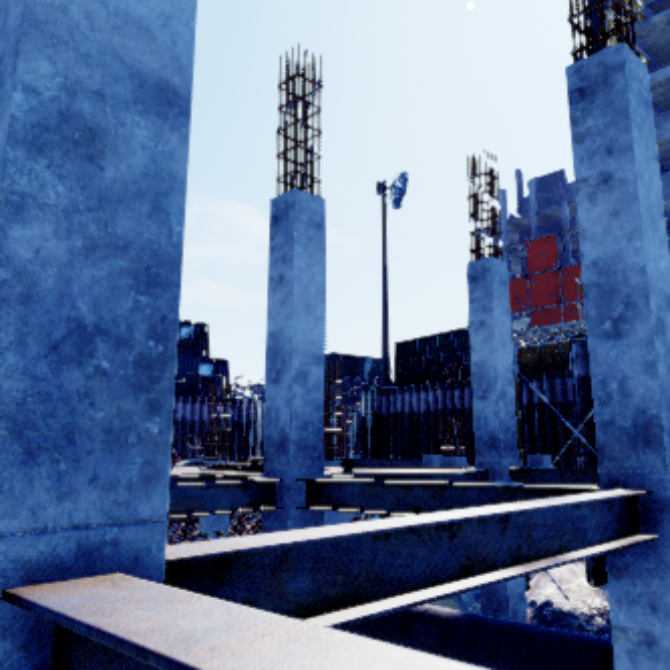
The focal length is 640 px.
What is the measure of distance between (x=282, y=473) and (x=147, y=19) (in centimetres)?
715

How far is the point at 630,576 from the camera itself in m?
5.26

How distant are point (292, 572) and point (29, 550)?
4.04 feet

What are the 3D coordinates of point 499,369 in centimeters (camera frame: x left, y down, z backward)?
(-330, 66, -1244)

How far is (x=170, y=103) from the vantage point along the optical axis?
2456 millimetres

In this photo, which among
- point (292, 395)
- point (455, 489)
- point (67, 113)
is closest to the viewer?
point (67, 113)

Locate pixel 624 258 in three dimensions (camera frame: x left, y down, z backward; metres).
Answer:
(-2.64, -0.69, -5.57)

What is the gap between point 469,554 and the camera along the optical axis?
146 inches

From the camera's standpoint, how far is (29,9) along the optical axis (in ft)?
7.07

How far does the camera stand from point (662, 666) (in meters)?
5.00

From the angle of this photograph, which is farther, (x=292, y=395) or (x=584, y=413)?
(x=584, y=413)

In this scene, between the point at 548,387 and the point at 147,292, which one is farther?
the point at 548,387

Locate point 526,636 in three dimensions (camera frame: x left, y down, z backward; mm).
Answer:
(-2589, 4009, -8564)

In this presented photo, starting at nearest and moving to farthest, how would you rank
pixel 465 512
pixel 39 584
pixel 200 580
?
1. pixel 39 584
2. pixel 200 580
3. pixel 465 512

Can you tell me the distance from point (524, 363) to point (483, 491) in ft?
76.2

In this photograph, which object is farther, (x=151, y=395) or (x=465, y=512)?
(x=465, y=512)

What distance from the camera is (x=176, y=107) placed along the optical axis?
2470mm

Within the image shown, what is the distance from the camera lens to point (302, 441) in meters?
9.01

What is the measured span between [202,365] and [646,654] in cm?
3563

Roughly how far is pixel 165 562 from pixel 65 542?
1.42 feet

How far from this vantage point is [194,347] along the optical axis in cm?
4190

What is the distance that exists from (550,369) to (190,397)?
63.1 feet

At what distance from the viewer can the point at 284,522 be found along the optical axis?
28.7 ft
